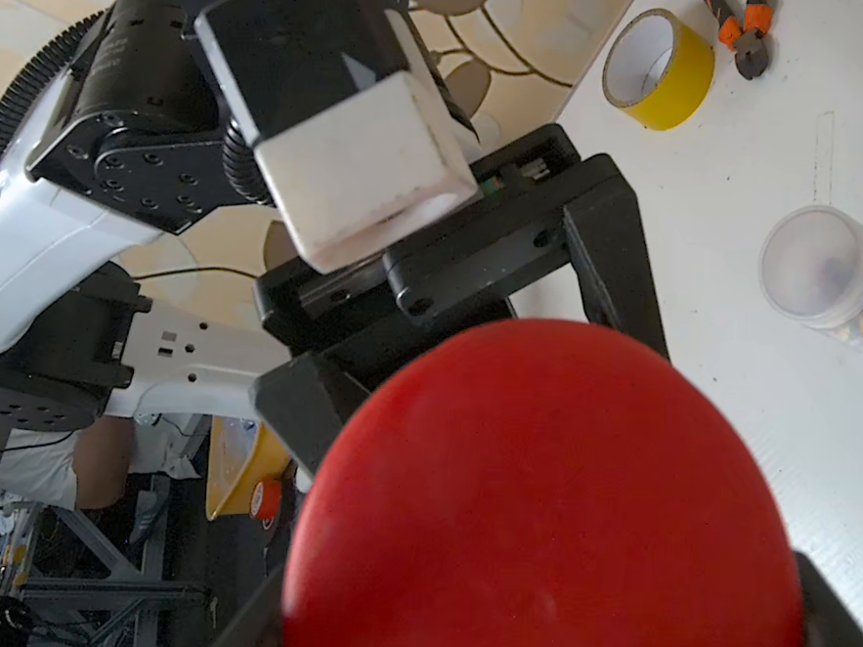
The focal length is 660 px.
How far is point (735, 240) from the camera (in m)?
0.50
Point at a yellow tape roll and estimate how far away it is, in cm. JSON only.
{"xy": [661, 63], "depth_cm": 59.6}
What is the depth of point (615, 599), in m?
0.08
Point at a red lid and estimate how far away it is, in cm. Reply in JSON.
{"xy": [543, 592], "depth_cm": 8.2}
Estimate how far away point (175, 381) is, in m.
0.43
